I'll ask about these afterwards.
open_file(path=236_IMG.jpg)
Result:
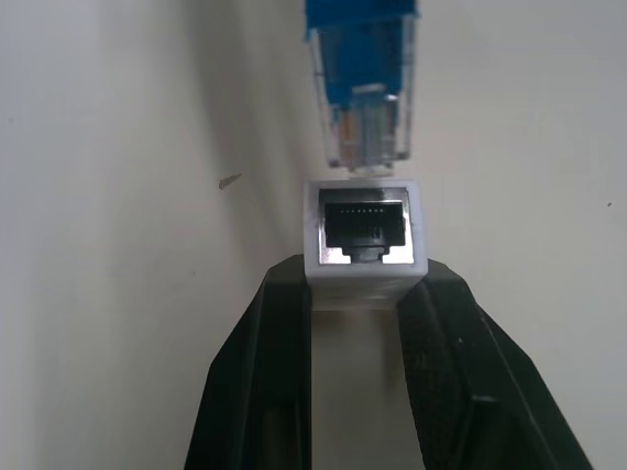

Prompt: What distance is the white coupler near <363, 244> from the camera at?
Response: about 79 millimeters

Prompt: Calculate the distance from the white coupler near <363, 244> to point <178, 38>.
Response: about 113 millimeters

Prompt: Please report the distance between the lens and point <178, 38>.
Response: about 148 millimeters

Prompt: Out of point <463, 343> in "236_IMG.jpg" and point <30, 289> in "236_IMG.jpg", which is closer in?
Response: point <463, 343> in "236_IMG.jpg"

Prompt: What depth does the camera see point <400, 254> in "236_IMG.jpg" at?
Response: about 78 millimeters

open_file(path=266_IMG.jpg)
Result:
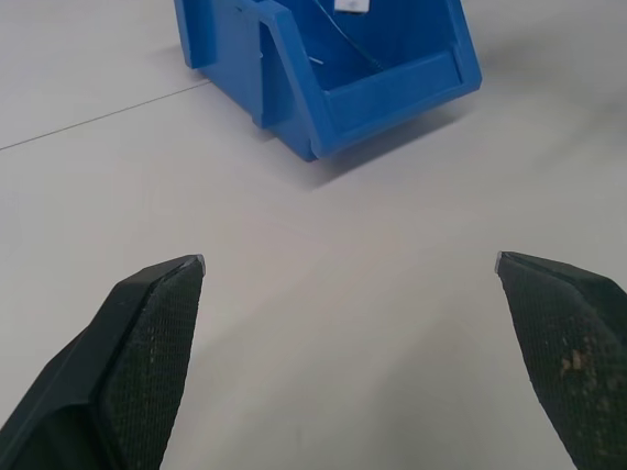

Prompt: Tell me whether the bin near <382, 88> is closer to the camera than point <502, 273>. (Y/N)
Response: N

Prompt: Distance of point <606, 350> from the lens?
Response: about 65 millimeters

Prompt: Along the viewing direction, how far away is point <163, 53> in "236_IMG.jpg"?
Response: about 147 millimeters

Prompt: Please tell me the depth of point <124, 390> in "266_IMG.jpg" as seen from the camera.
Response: about 63 millimeters

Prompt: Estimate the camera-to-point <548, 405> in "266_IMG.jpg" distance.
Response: about 81 millimeters

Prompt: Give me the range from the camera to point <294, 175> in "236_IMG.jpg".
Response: about 127 millimeters

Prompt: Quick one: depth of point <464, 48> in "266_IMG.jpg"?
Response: about 265 millimeters

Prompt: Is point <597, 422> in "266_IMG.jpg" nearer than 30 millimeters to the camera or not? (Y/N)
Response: N

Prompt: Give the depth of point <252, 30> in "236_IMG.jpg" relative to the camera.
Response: about 147 millimeters

